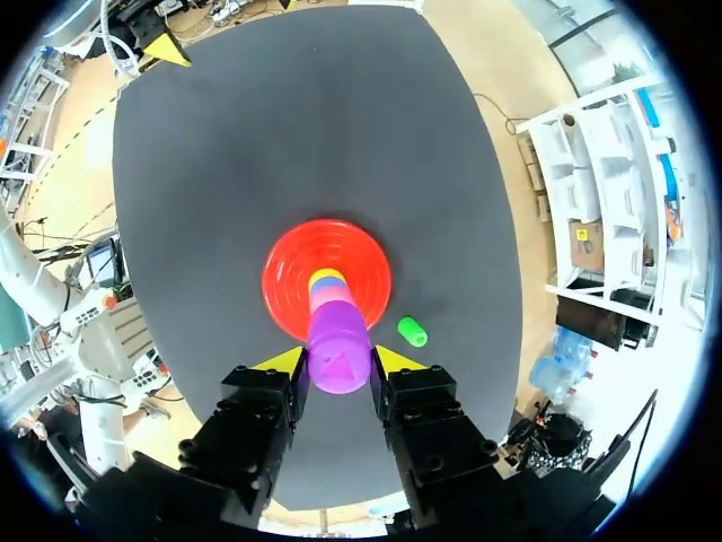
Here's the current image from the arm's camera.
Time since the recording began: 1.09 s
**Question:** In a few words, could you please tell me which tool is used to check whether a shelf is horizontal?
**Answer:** A spirit level

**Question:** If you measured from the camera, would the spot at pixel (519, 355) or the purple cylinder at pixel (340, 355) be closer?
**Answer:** The purple cylinder at pixel (340, 355)

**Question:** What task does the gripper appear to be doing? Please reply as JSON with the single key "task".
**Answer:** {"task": "stacking colourful cylindrical pieces"}

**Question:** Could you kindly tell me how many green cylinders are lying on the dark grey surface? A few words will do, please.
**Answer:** One green cylinder

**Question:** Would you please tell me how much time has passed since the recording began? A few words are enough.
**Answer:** 1.09 s

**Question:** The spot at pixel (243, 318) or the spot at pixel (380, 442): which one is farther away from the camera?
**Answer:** The spot at pixel (380, 442)

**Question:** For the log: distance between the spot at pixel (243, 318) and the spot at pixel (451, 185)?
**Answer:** ~36.6 centimeters

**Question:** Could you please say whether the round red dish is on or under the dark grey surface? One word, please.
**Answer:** On

